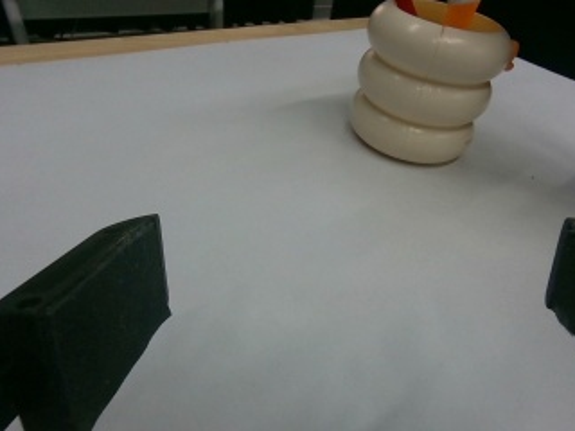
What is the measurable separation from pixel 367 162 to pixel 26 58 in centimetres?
34.4

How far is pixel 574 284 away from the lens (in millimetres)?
74

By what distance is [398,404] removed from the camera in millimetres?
155

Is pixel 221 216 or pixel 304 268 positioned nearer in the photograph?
pixel 304 268

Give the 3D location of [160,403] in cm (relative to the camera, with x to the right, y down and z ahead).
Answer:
(-4.7, 7.0, 14.8)

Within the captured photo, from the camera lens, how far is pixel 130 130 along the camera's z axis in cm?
28.7

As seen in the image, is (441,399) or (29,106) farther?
(29,106)

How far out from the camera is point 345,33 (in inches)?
21.19

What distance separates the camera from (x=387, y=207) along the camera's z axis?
25.3cm

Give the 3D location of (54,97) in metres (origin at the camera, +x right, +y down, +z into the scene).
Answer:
(-0.175, -0.089, 0.308)

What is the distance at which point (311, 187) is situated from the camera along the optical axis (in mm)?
259

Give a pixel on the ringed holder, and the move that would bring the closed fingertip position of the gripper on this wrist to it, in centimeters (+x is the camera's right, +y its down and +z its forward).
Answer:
(426, 85), offset (7.5, -9.6, 14.4)

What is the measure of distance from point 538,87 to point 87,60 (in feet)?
1.695

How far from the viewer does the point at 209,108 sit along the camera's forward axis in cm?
32.4

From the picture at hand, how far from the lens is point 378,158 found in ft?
0.974

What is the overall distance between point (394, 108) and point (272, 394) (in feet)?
0.675

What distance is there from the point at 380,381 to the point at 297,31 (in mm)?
533
